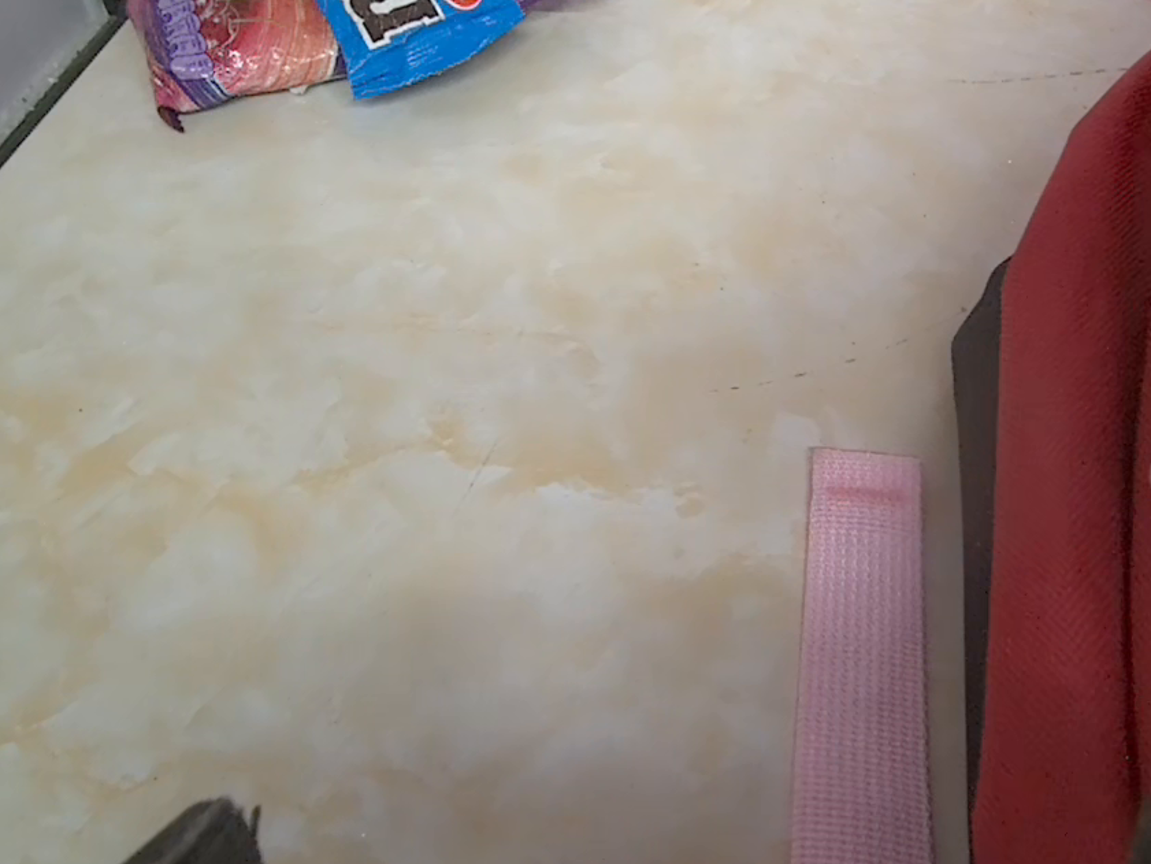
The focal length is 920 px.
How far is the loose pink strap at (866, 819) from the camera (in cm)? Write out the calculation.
True size: about 2.6 cm
Edge pixels: (789, 822), (929, 817)
Apparent size = sqrt((929 - 789)^2 + (822 - 817)^2) = 140 px
Depth = focal length * true size / apparent size = 920 * 2.6 / 140 = 17.1 cm
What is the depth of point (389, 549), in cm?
20.7
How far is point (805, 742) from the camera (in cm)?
17.9
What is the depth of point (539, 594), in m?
0.20
